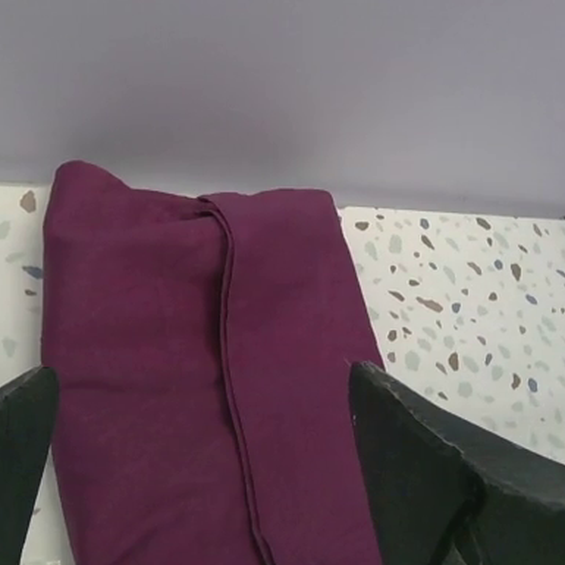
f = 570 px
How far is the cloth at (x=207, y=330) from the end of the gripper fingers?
Distance is 10.0 in.

